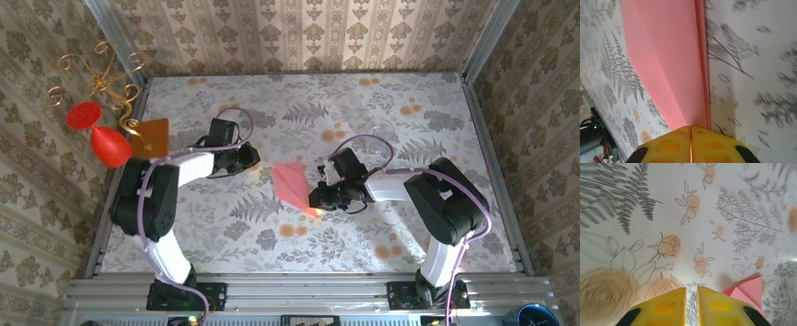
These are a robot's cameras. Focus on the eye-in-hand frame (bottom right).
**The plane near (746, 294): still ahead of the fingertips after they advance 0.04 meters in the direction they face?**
yes

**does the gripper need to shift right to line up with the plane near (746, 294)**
yes

